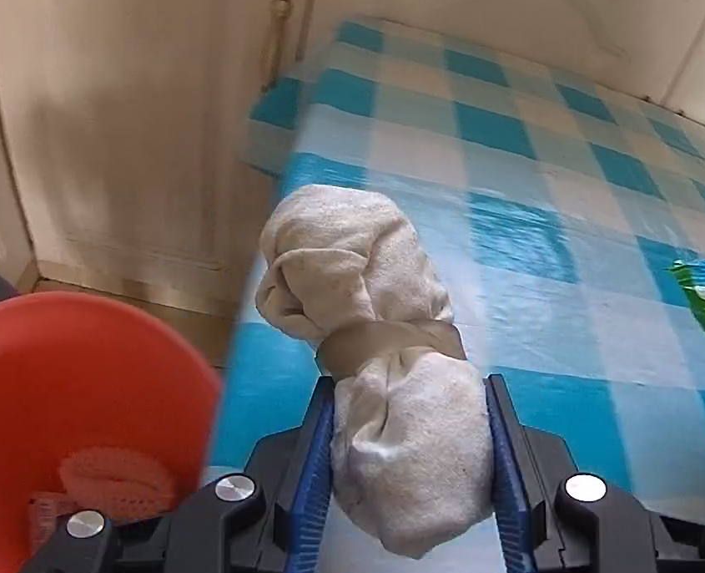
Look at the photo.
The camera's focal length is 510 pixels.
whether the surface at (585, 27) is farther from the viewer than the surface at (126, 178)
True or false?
False
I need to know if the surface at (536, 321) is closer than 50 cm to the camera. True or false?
True
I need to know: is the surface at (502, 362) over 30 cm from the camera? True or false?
False
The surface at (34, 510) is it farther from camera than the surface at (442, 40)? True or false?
False
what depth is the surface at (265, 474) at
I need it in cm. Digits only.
8.9
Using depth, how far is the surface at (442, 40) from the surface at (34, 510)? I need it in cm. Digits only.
54.7
